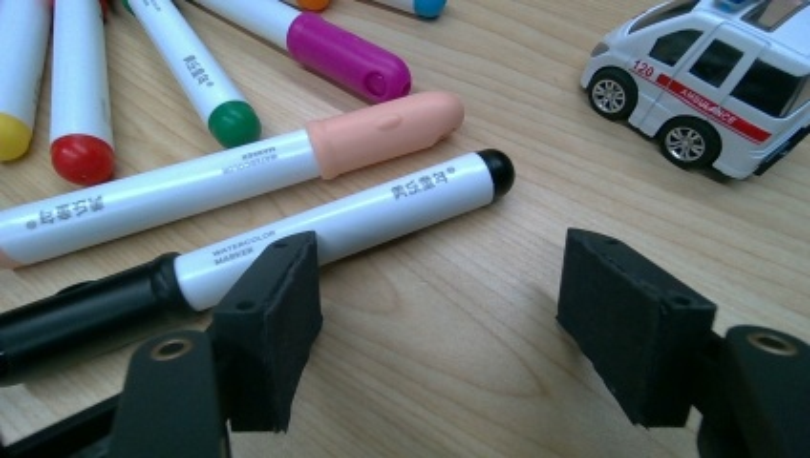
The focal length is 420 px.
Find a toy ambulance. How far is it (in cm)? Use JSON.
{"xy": [711, 81], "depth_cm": 11.1}
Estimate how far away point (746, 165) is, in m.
0.116
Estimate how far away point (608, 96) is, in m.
0.134
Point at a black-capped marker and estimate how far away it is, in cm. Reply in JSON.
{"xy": [363, 224], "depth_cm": 10.5}
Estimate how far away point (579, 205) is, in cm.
12.2
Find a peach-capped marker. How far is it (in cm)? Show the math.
Pixel: (383, 128)
Endpoints: (221, 151), (235, 200)
Size in pixels = √((235 - 221)² + (200 - 151)²) = 51 px
True size ≈ 1.4 cm
Depth = focal length · true size / size in pixels = 420 · 1.4 / 51 = 11.5 cm
